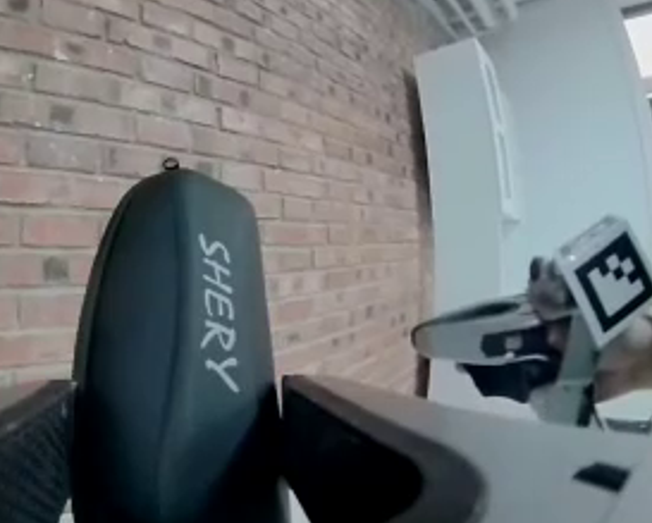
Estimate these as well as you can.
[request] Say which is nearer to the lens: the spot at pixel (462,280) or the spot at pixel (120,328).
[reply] The spot at pixel (120,328)
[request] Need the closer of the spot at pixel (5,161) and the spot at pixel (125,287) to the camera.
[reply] The spot at pixel (125,287)
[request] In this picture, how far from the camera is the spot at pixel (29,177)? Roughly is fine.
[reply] Roughly 367 mm
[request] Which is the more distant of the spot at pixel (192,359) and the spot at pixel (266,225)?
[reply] The spot at pixel (266,225)
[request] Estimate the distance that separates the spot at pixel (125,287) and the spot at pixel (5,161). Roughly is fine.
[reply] Roughly 448 mm
